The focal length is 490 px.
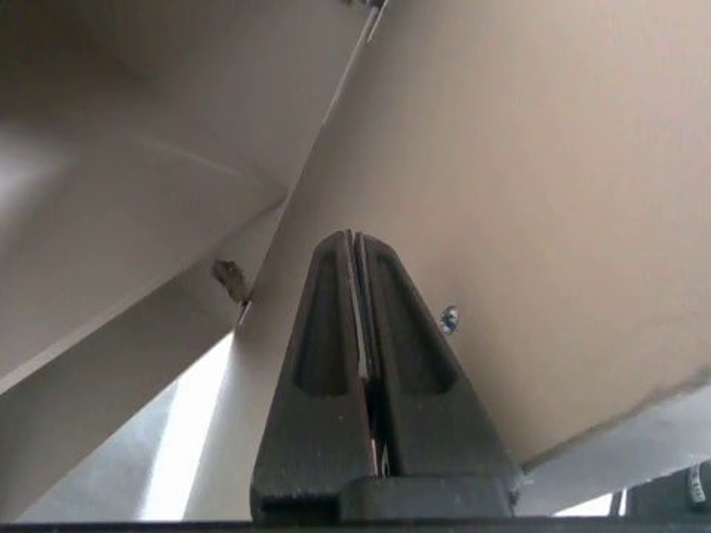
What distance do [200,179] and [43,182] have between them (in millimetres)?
146

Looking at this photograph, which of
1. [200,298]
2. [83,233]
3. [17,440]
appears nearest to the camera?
[83,233]

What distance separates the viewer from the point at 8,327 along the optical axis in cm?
32.8

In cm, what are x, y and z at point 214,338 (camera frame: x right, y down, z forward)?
(-21.2, 10.8, 70.9)

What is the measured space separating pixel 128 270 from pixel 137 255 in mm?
18

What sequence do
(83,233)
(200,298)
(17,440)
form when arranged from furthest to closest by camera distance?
(200,298)
(17,440)
(83,233)

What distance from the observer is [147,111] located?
52.8cm

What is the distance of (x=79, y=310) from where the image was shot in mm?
358

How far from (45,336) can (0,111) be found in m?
0.268

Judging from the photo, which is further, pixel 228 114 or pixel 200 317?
pixel 200 317

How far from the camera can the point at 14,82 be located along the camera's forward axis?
0.483 meters

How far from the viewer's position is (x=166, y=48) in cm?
51.0

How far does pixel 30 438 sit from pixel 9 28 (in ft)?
1.598

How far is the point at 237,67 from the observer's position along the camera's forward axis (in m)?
0.479

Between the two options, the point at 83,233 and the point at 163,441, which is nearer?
the point at 83,233

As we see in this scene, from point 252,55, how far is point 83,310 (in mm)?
284

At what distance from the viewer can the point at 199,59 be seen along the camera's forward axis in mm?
496

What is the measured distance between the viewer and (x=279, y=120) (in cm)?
48.5

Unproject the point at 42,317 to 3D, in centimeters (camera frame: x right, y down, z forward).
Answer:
(-23.5, 3.8, 34.3)

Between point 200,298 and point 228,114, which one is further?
point 200,298

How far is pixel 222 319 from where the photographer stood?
0.705 meters

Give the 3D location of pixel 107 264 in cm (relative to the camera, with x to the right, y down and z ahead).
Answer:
(-21.0, -0.2, 39.4)

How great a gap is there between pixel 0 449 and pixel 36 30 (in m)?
0.497
